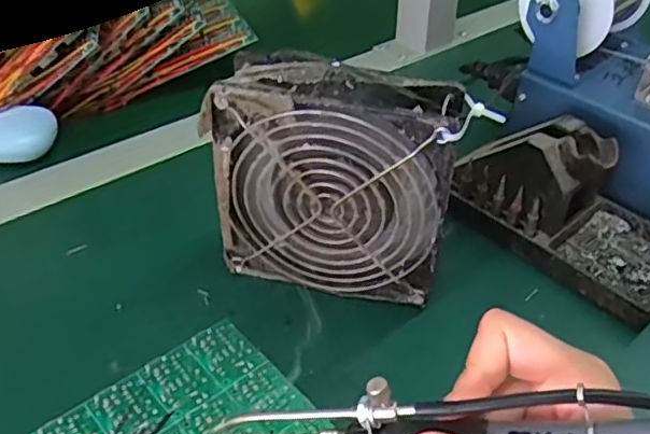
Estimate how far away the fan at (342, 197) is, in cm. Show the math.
Edge pixels: (198, 134), (451, 186)
Physical size ≈ 13.5 cm
Size in the image = √((451 − 198)² + (186 − 134)²) = 258 px
Focal length ≈ 670 px
Depth = focal length × physical size / size in the image = 670 × 13.5 / 258 = 35.1 cm
